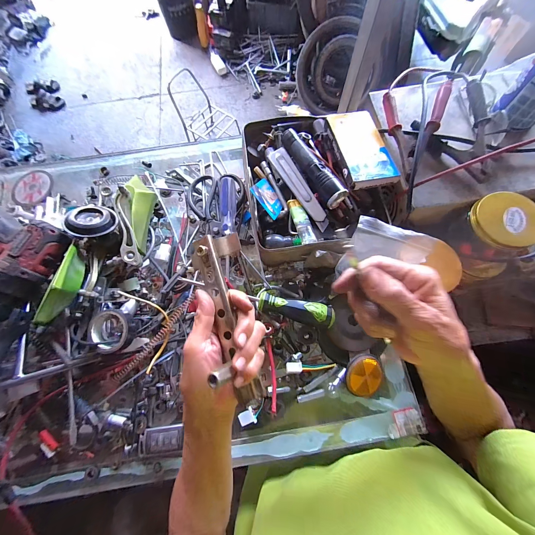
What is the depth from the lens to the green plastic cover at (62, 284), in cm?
30.0
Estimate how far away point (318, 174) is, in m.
0.353
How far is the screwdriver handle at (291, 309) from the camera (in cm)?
34.2
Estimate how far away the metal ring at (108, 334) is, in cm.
31.7
